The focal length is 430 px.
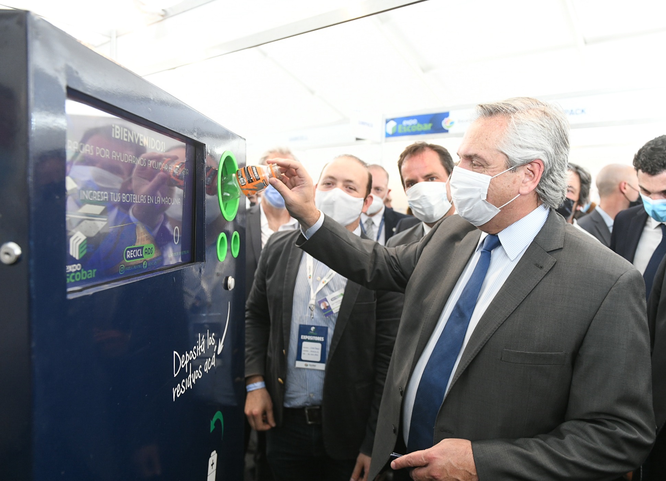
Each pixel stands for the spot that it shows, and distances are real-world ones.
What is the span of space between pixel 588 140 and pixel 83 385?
6542mm

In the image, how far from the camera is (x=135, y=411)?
0.76 m

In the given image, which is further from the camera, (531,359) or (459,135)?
(459,135)

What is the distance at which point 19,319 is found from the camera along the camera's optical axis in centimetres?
53

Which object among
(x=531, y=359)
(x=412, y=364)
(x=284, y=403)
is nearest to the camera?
(x=531, y=359)

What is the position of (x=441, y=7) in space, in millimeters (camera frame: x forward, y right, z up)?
(5230, 1334, 2860)

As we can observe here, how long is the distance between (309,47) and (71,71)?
674cm

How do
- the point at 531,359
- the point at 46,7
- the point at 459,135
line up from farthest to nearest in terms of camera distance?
the point at 459,135, the point at 46,7, the point at 531,359

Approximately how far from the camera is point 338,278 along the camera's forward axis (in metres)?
1.78

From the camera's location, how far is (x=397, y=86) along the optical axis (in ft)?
24.8

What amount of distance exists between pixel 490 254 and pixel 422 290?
0.80 ft

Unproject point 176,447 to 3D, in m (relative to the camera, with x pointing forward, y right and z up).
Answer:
(0.91, -0.33, -0.44)

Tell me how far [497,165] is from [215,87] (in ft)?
22.1

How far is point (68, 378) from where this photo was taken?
0.60 meters

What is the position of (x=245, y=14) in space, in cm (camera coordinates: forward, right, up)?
(228, -47, 120)

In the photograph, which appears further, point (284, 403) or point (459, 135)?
point (459, 135)

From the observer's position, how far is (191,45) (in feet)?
7.95

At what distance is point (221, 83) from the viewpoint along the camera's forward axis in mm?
7035

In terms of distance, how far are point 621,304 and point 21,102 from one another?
1203 millimetres

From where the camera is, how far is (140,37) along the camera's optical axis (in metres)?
2.67

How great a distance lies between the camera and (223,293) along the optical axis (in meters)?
1.12

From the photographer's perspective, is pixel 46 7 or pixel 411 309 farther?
pixel 46 7

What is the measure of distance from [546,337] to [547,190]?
0.44 meters
